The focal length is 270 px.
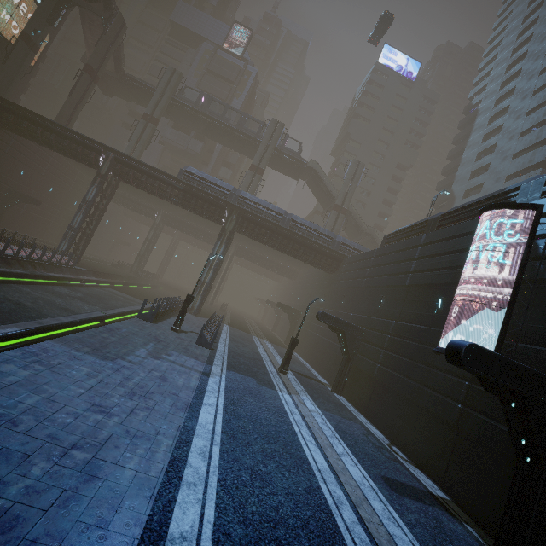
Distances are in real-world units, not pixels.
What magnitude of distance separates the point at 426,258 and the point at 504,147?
30.5 meters

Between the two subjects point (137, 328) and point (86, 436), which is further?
point (137, 328)

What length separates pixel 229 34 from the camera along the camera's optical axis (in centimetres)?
5719

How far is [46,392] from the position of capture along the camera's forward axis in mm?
6207

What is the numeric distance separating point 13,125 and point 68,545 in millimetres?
37038

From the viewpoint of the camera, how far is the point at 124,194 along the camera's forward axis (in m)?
48.0

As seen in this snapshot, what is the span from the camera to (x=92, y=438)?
540cm

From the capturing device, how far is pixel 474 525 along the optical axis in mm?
8391

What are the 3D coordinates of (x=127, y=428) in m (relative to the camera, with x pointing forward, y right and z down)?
(6.14, -3.27, 3.50)

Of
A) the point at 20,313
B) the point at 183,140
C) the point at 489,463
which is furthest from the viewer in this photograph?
the point at 183,140

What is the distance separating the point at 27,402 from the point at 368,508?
326 inches

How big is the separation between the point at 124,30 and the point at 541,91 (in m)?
52.3

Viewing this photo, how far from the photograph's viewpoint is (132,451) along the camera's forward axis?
18.1ft

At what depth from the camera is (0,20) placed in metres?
33.8

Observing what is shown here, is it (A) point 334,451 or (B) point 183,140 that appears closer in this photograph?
(A) point 334,451

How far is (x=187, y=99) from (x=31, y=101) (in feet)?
150

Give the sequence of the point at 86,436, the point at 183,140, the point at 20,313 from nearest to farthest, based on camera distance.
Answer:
the point at 86,436 < the point at 20,313 < the point at 183,140

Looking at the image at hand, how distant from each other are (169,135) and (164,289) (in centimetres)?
2898

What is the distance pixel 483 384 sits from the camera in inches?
295

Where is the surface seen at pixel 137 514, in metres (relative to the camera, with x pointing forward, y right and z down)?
(4.23, -2.09, 3.74)

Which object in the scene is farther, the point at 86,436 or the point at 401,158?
the point at 401,158

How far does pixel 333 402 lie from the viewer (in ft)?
53.6

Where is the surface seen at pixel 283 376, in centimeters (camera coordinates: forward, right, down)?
(1750, 68, 664)
